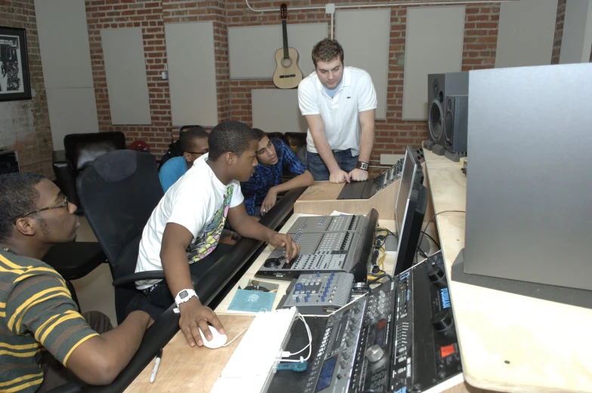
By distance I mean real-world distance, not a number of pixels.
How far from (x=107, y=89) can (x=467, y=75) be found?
473cm

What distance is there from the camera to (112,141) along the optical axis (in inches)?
179

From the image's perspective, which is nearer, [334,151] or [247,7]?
[334,151]

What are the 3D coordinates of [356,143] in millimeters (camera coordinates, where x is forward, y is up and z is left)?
(2900, 367, -417)

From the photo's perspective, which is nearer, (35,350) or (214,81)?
(35,350)

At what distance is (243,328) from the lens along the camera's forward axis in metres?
1.14

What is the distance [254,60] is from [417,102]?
76.6 inches

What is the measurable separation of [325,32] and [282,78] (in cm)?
71

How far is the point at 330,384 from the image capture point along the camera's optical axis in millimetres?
818

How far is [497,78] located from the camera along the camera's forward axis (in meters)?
0.67

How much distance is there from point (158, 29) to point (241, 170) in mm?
4203

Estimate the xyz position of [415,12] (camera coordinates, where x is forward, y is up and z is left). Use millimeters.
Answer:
(4379, 1934, -1256)

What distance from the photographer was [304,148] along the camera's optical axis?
14.3 feet

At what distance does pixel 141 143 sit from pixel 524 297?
16.8 ft

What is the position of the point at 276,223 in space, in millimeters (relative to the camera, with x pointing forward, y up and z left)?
(1918, -125, 89)

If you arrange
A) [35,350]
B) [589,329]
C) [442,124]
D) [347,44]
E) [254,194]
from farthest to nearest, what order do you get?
[347,44] → [254,194] → [442,124] → [35,350] → [589,329]

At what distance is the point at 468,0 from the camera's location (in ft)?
14.1

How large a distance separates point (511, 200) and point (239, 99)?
4.73 m

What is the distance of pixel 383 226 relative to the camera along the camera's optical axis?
78.9 inches

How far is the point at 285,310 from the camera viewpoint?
1114mm

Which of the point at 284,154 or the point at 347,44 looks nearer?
the point at 284,154

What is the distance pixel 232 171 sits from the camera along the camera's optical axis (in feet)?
5.45

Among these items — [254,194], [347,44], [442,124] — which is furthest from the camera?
[347,44]
